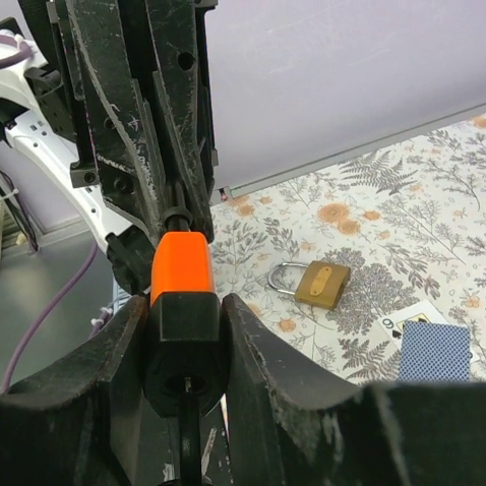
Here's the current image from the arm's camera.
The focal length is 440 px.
**Question:** Fingertips to the white playing card at (403, 319), what's the distance (m)?
**Answer:** 0.427 meters

**Question:** Fingertips to the blue-backed card at (435, 352), what's the distance (m)?
**Answer:** 0.411 meters

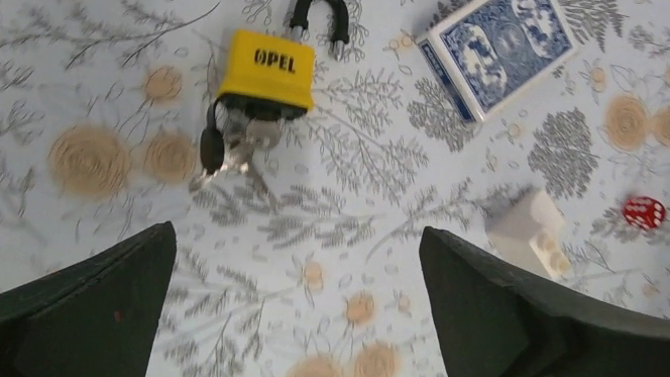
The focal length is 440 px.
**Question:** Fingertips to the yellow padlock at (268, 69), what's the distance (m)?
**Answer:** 0.104 meters

**Question:** Fingertips to the black-headed key at (213, 148), what's the distance (m)?
**Answer:** 0.086 meters

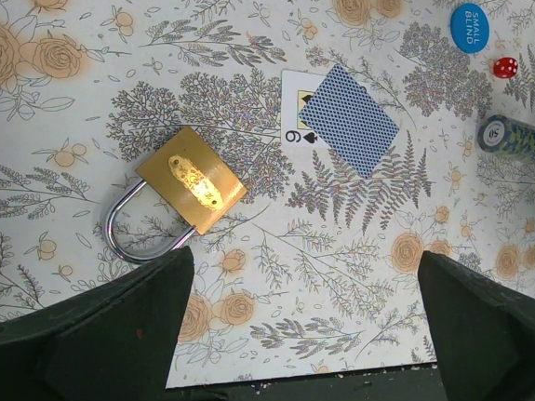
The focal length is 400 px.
**Question:** Fingertips to the brass padlock at (191, 180), what's the distance (m)?
**Answer:** 0.166 meters

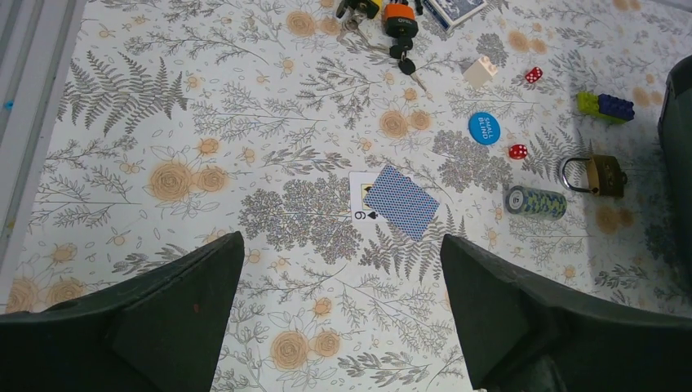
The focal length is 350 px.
**Question:** Fingertips to the orange padlock at (401, 18), what's the distance (m)?
**Answer:** 0.434 meters

